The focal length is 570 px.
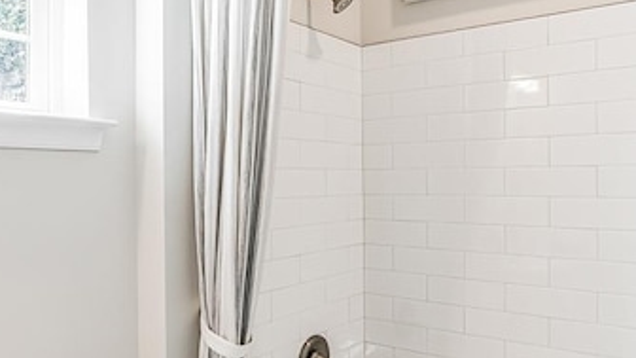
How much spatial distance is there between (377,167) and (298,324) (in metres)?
0.66

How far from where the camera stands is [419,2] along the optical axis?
6.75 feet

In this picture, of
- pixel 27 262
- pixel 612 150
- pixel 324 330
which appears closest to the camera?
pixel 27 262

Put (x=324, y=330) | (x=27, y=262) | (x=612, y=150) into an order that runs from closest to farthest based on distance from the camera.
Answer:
(x=27, y=262)
(x=612, y=150)
(x=324, y=330)

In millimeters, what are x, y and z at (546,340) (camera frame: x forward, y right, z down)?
(1799, 726, 512)

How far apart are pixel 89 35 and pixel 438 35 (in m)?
1.16

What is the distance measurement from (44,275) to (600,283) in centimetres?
152

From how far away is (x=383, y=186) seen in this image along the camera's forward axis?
7.04 feet

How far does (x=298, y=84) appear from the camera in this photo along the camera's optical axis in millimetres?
1904

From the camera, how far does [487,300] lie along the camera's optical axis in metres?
1.91

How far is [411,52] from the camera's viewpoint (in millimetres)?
2075

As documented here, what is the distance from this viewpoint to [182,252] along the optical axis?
1.47m

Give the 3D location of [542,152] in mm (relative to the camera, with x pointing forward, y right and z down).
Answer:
(1804, 714, -84)

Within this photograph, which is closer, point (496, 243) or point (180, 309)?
point (180, 309)

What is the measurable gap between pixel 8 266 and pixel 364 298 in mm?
1290

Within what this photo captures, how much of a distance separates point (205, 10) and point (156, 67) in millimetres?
190

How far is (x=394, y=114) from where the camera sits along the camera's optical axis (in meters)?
2.12

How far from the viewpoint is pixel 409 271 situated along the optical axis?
2.09 m

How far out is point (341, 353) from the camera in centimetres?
208

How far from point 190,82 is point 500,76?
3.32ft

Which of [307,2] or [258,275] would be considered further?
[307,2]

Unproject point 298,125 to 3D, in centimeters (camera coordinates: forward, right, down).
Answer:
(190, -6, -17)
